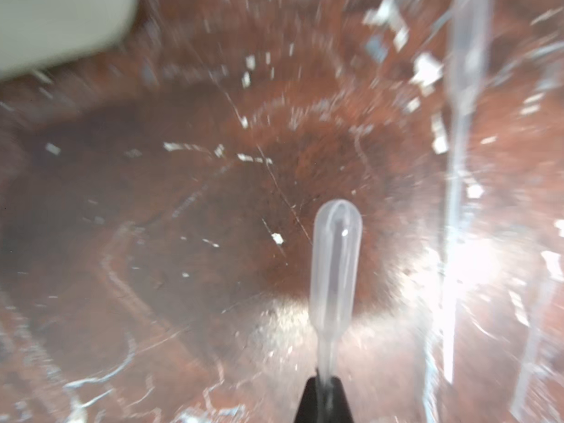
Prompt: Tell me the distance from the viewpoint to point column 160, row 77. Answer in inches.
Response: 5.1

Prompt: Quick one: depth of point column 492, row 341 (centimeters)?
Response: 12.2

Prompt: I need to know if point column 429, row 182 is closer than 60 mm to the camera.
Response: No

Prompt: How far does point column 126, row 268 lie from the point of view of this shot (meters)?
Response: 0.147

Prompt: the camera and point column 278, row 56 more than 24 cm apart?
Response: No

